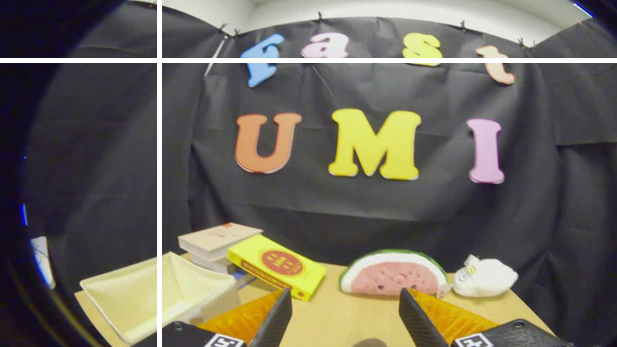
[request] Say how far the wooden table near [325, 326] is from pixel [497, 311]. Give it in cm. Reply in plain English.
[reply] Roughly 45.8cm in a straight line.
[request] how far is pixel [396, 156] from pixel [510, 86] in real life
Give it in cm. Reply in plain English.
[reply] I'd say 72.9cm.
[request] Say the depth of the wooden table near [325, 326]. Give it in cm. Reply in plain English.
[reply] About 37.0cm from the camera.
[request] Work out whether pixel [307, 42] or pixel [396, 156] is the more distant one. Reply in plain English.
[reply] I'd go with pixel [307, 42].
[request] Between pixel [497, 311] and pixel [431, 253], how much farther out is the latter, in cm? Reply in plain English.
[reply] My estimate is 43.9cm.
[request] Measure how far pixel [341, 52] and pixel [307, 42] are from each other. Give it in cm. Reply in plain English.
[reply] Roughly 22.3cm.
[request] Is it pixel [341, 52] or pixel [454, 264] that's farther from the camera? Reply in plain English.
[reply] Pixel [341, 52] is farther.
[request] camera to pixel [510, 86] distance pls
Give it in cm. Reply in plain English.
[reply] Somewhere near 60.9cm.
